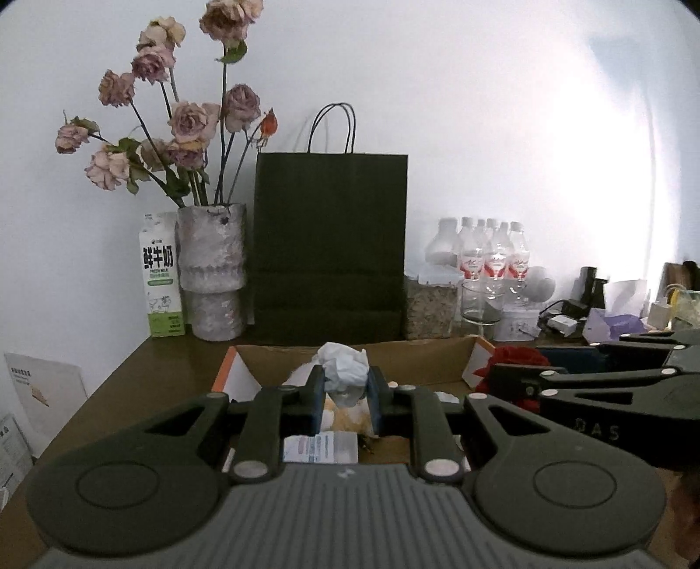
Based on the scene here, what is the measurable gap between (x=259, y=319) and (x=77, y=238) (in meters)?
0.529

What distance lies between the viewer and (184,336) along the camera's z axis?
22.45 inches

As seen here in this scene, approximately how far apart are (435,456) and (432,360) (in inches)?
15.09

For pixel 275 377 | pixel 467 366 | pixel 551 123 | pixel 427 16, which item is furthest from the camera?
pixel 551 123

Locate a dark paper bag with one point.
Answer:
[329,249]

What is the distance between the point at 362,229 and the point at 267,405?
46.5cm

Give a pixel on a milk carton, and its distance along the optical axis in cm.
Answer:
(159, 276), 53.4 cm

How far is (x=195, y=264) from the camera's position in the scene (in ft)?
1.670

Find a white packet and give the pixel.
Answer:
(319, 446)

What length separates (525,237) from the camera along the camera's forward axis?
2.230ft

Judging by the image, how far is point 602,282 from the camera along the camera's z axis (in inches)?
26.14

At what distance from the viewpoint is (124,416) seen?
32.5 centimetres

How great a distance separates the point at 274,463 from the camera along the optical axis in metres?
0.060

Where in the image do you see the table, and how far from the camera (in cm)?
(176, 359), 48.5 cm

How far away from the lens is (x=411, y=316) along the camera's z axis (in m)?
0.583

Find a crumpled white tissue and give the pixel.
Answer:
(343, 371)

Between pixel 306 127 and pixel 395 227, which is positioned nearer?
pixel 395 227

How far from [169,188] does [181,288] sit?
19.3cm

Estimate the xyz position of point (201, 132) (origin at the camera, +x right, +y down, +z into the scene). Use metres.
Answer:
(-0.205, -0.225, 0.387)

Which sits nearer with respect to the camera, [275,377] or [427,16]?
[275,377]

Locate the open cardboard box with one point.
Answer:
[416,359]

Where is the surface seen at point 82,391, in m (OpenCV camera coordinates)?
(-0.767, 0.287, 0.684)

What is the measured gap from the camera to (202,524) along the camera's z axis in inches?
1.57
